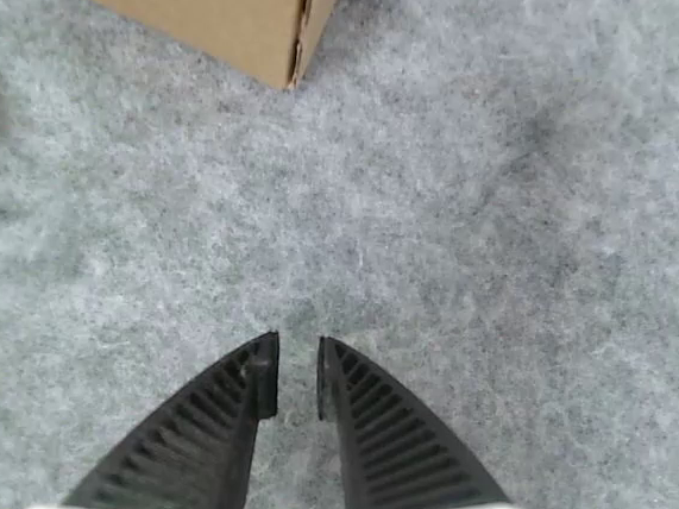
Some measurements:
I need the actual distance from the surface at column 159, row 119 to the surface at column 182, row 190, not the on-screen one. 2.1 centimeters.
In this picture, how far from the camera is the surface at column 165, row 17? 14.1 centimeters.
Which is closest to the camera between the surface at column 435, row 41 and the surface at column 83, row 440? The surface at column 83, row 440.
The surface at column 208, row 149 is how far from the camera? 14.9 centimeters.
